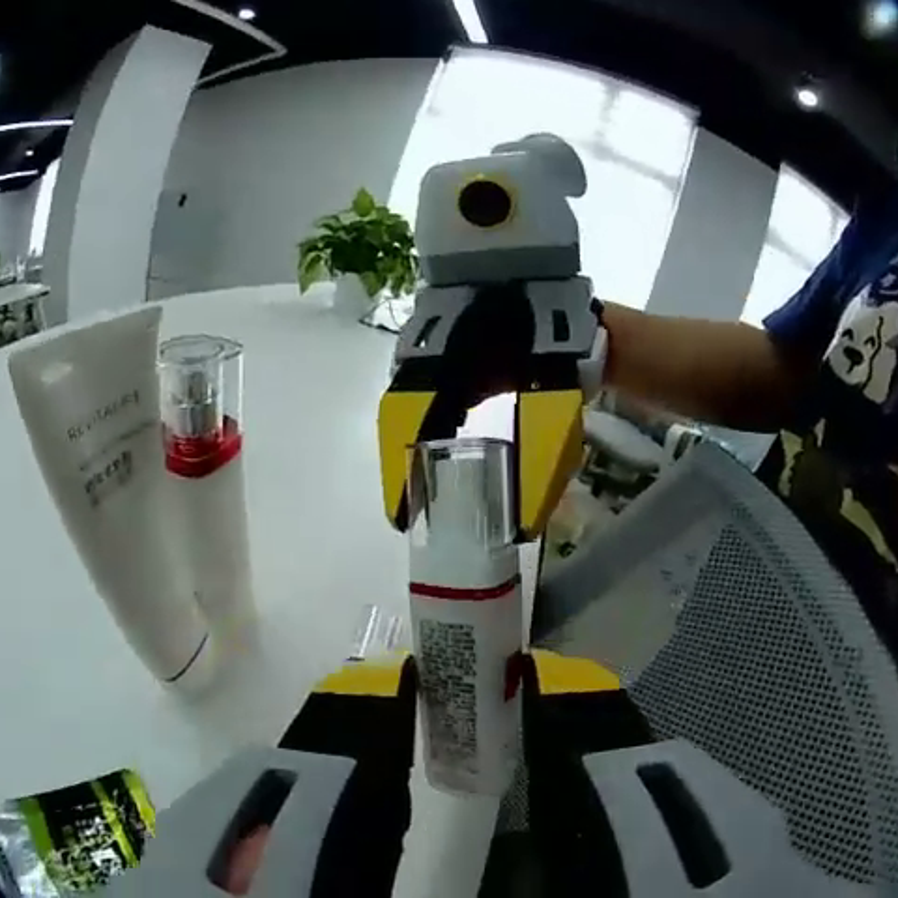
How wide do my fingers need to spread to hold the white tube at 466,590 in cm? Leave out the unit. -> 2.9
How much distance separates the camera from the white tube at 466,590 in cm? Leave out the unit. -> 9.7
